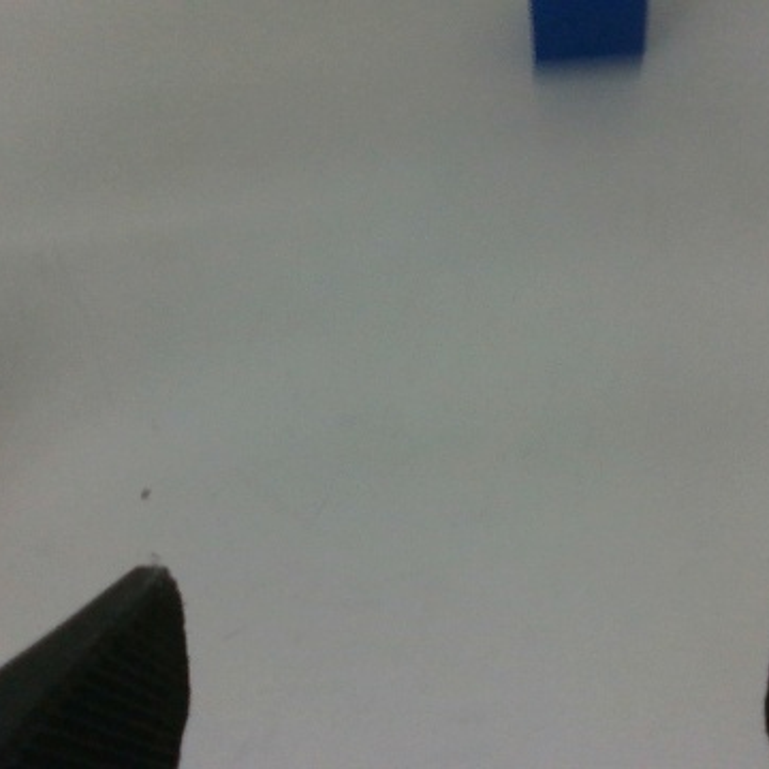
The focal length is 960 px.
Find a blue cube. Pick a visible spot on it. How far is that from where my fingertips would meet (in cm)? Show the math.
Where the fingertips would meet: pixel (470, 650), depth ~ 11.9 cm
Blue cube: pixel (592, 33), depth ~ 43.5 cm
Forward = object depth - fingertip depth = 43.5 - 11.9 = 31.6 cm
Right of the fingertips ~ 7.4 cm
Down from the fingertips ~ -19.2 cm
Straight-line distance = sqrt(forward**2 + right**2 + down**2) = sqrt(31.6**2 + 7.4**2 + (-19.2)**2) = 37.7 cm
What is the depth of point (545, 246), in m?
0.41
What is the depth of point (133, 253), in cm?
44.9
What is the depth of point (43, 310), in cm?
44.2
